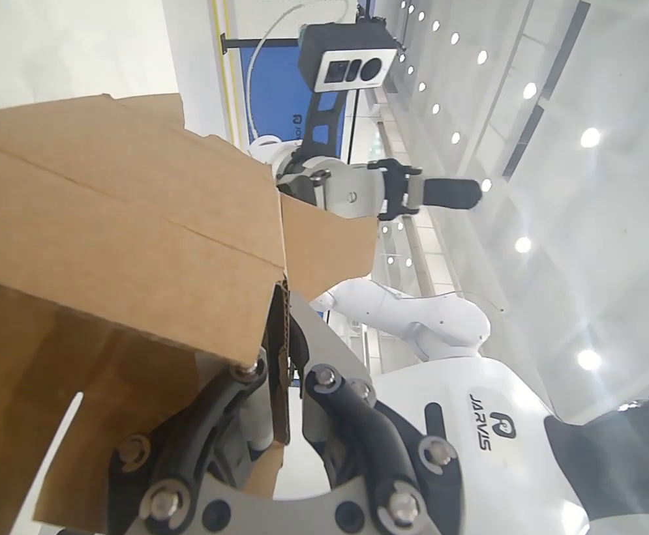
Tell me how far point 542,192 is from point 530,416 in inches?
210.13

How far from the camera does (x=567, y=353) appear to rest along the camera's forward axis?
14.016ft

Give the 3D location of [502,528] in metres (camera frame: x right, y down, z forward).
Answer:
(0.201, 0.288, 0.329)

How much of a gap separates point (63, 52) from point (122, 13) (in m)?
0.14

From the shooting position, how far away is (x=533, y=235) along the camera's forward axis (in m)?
4.89

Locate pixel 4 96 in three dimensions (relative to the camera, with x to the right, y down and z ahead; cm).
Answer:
(-26.0, -14.4, 22.1)

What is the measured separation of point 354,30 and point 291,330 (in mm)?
229

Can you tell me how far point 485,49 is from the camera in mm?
5517

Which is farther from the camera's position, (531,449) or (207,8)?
(207,8)

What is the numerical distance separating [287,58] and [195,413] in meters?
3.15

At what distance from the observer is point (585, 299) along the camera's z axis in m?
4.12

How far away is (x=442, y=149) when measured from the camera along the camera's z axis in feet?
22.17

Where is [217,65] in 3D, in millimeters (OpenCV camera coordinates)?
(-860, -1639, 2530)

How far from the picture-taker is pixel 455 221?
631.9 cm

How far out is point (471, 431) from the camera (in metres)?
0.38

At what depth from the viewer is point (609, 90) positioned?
3.89m

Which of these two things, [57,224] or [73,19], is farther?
[73,19]

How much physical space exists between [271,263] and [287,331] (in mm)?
24

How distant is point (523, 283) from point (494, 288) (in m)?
0.50

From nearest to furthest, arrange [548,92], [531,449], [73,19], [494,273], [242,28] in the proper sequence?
[73,19]
[531,449]
[242,28]
[548,92]
[494,273]

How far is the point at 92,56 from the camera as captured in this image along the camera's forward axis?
1.071 ft

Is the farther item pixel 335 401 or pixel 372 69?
pixel 372 69

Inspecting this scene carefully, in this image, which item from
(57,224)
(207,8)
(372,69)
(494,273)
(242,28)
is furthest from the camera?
(494,273)
